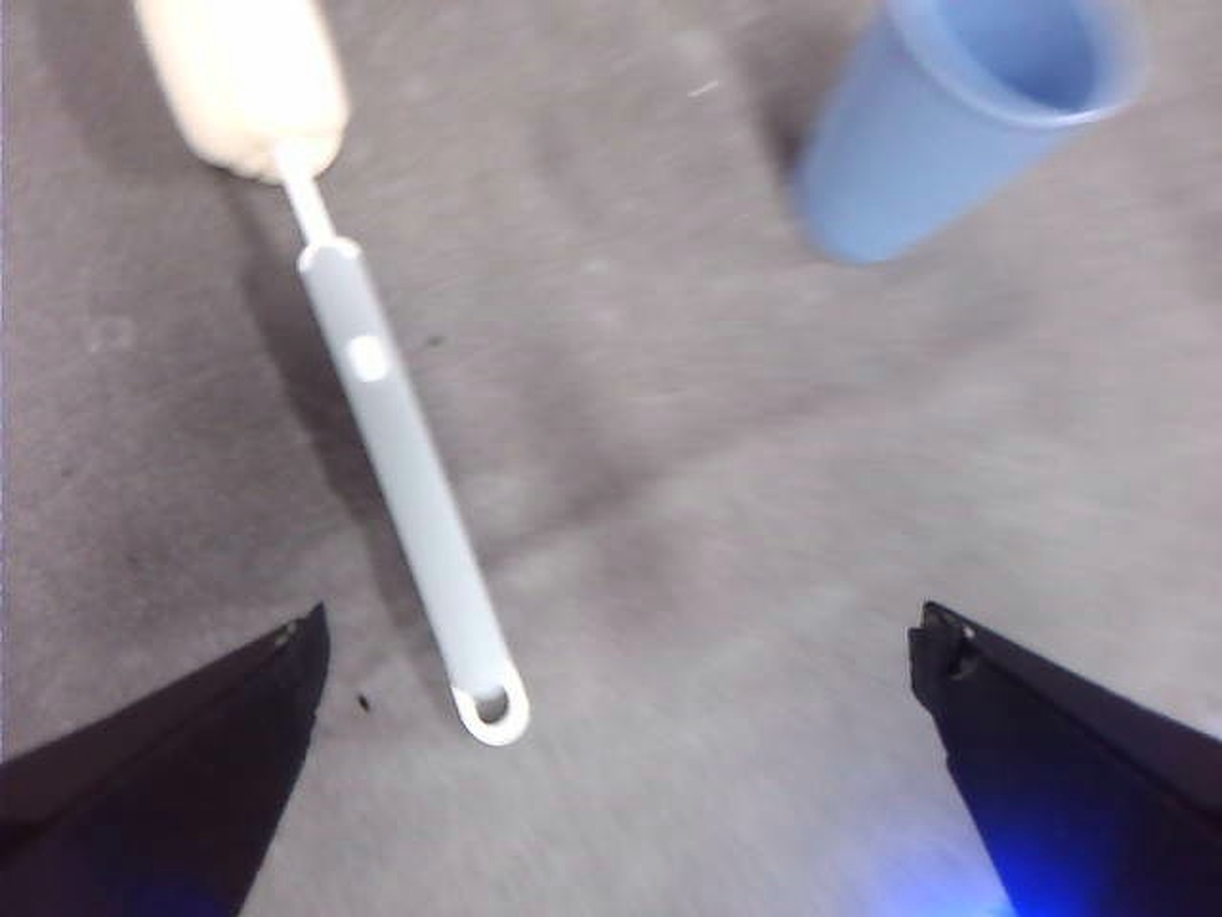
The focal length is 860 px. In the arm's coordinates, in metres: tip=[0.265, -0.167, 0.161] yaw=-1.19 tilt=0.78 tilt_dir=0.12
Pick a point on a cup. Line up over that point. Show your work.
Cup: pixel (957, 94)
Where the gripper would land: (508, 728)
Offset right in the picture ≈ 0.117 m
Offset up in the picture ≈ 0.178 m
Picture right, in the arm's axes = (cos(yaw), sin(yaw)) = (cos(-1.19), sin(-1.19)) = (0.372, -0.928)
Picture up, in the arm's axes = (-sin(yaw), cos(yaw)) = (0.928, 0.372)
Move = offset right × picture right + offset up × picture up = 0.117 × (0.372, -0.928) + 0.178 × (0.928, 0.372) = (0.209, -0.042) m
Target = tip + move = (0.265, -0.167) + (0.209, -0.042) = (0.474, -0.209) m
Length of the move = √(0.209² + (-0.042)²) = 0.213 m
Lined up already (within 0.02 m)? 0.213 ≥ 0.02, so no
